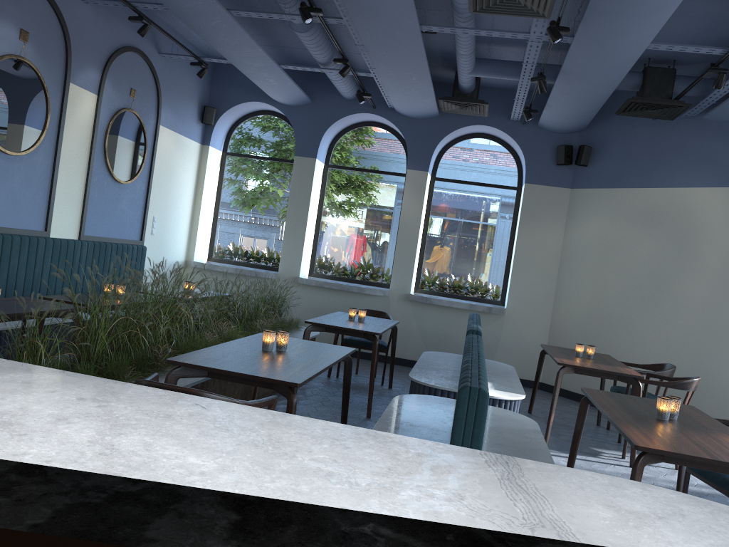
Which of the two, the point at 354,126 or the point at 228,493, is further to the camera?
the point at 354,126

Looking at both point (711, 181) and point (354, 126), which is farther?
point (354, 126)

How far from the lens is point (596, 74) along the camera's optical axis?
19.2 feet

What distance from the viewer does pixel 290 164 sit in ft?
31.1

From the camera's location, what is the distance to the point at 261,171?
31.3ft

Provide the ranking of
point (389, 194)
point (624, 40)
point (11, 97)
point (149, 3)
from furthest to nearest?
point (389, 194) > point (149, 3) > point (11, 97) > point (624, 40)

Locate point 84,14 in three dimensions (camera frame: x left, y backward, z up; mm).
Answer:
(2770, -6242, 2559)

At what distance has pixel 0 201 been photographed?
18.1ft

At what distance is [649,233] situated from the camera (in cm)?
734

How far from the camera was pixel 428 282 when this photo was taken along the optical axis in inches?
359

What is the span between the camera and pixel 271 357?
362 centimetres

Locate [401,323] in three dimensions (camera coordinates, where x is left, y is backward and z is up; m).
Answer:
(-0.51, -8.68, -0.68)

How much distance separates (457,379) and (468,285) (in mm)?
3619

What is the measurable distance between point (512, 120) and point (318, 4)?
317 centimetres

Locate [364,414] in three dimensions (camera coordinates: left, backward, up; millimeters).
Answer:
(3, -5689, -1267)

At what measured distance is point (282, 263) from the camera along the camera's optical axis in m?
8.97

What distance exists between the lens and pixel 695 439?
3.06 metres

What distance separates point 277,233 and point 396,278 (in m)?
2.05

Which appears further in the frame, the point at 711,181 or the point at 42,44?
the point at 711,181

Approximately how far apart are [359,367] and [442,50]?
397 centimetres

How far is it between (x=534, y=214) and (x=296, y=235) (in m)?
3.27

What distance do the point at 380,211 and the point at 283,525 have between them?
848cm

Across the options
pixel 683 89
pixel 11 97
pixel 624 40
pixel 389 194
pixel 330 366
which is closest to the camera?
pixel 330 366
